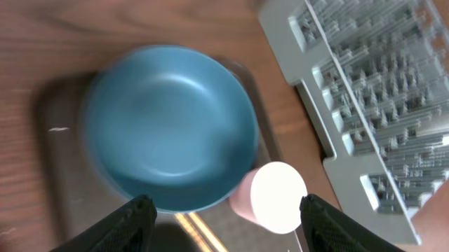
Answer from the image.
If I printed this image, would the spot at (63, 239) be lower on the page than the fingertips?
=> yes
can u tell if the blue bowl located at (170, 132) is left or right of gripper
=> left
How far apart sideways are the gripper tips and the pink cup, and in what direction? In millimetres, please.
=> 43 right
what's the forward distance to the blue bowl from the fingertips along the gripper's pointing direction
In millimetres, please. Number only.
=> 202
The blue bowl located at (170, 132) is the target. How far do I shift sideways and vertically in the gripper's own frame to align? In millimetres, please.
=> 75 left and 71 down
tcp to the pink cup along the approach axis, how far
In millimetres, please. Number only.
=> 114
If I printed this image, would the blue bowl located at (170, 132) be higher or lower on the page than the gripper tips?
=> higher
